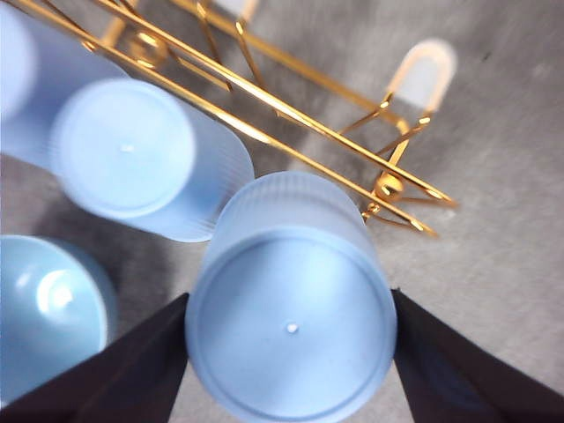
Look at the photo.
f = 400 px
Compute the depth of the upturned blue cup @ x=291, y=330 in camera coordinates. Round it. Don't use digits.
=> Ten centimetres.
What's the z-distance of the light-blue bowl @ x=44, y=308 from the camera? Round it. Don't use digits.
=> Thirty-one centimetres.
How far is the spot at pixel x=16, y=23 from me, looking through this camera? Round it. Don't use digits.
=> Sixteen centimetres.
Depth of the spot at pixel x=287, y=386 from the viewer? Round it. Don't use digits.
=> Eleven centimetres.
depth of the spot at pixel x=495, y=253
Round it. Don't use digits.
=> Twenty-nine centimetres.
distance from camera to the spot at pixel x=471, y=300? Round it. Don't use digits.
=> Thirty centimetres.
